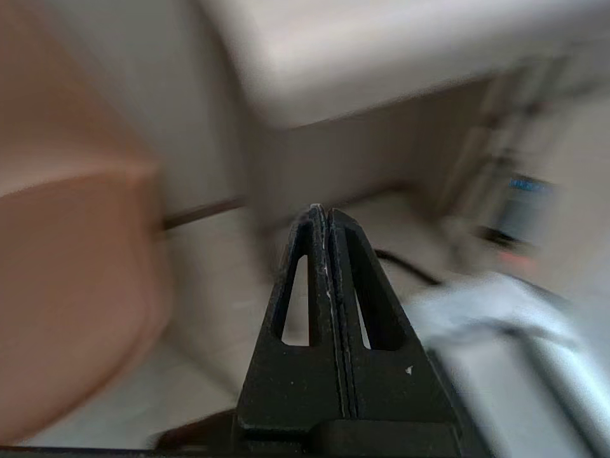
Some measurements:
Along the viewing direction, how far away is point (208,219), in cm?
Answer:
114.1
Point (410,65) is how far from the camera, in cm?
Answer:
36.3
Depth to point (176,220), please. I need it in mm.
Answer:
1132
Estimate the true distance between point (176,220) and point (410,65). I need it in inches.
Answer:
35.4
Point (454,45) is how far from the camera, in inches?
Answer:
14.0
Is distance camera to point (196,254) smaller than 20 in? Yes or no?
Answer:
no
